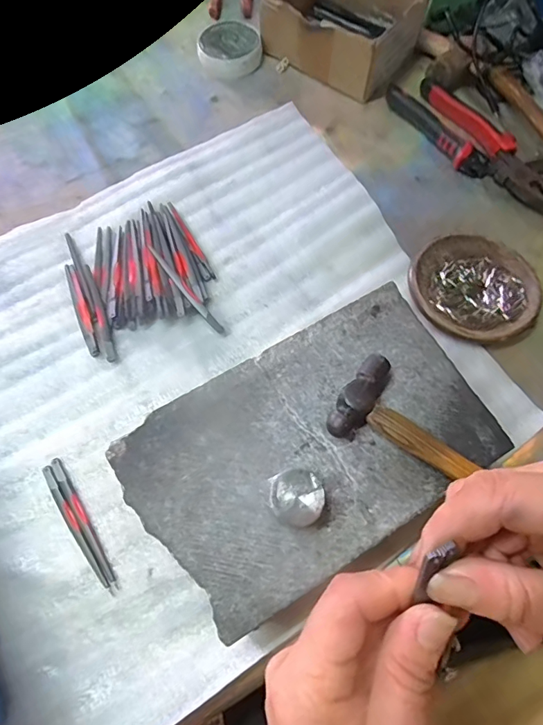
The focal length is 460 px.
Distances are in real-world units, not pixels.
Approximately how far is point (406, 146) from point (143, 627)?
0.52 metres

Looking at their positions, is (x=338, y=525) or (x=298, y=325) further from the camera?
(x=298, y=325)

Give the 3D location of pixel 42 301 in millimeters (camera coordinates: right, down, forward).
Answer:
(-211, -56, 426)

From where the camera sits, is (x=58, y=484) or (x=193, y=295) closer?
(x=58, y=484)

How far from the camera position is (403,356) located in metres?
0.34

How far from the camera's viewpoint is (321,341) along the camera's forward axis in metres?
0.35

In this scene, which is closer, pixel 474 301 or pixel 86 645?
pixel 86 645

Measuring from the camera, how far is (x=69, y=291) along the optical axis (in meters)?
0.43

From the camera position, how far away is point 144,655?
0.31 metres

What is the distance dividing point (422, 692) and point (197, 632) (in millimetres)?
194

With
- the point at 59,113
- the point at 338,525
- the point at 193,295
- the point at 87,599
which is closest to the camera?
the point at 338,525

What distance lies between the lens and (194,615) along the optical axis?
32.5cm

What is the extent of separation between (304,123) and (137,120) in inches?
7.53

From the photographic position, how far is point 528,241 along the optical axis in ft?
1.50

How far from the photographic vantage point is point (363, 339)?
13.66 inches

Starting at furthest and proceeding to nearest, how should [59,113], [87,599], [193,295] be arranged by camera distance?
[59,113] > [193,295] > [87,599]

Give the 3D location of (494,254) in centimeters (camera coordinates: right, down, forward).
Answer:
(21.2, -10.2, 43.9)

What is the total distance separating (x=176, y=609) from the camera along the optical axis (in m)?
0.33

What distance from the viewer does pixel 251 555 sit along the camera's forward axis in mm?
289

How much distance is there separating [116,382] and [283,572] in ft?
0.69

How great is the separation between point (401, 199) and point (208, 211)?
0.658 feet

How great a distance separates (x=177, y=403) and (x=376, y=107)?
0.43 metres

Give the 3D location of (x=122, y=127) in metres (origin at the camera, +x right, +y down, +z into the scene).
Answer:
(-0.170, -0.266, 0.524)
